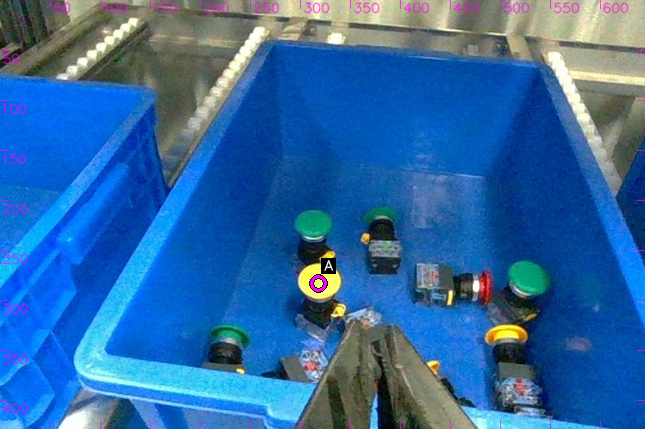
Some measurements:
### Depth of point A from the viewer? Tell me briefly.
Somewhere near 449 mm.

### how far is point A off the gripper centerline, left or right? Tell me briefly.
16 mm left, more or less.

